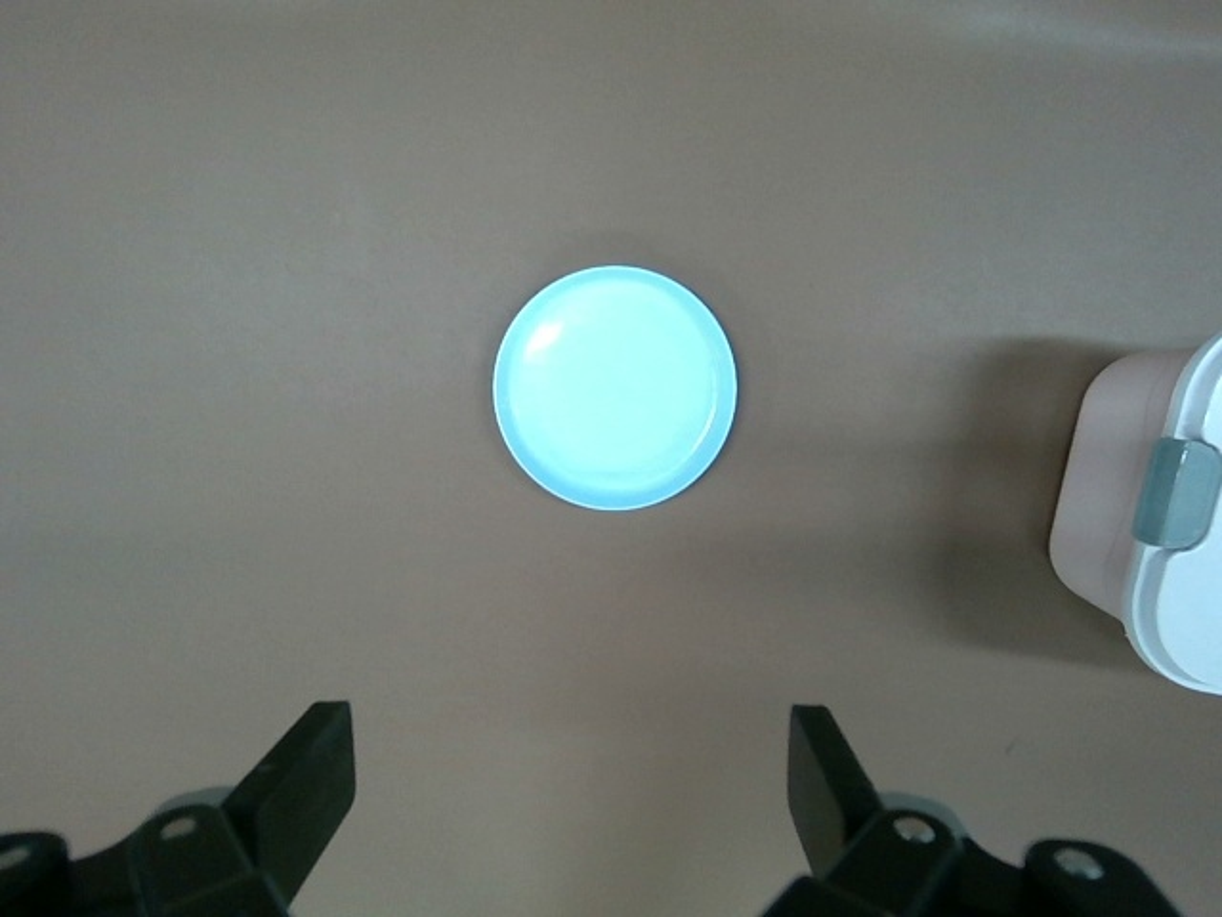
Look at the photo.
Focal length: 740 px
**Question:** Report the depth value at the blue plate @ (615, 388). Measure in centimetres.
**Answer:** 57.9 centimetres

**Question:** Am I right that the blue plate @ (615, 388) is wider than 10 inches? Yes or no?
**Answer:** no

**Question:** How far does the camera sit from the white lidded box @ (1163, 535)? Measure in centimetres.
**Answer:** 43.8 centimetres

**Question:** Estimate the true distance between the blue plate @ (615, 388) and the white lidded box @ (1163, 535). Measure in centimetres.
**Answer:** 37.1 centimetres

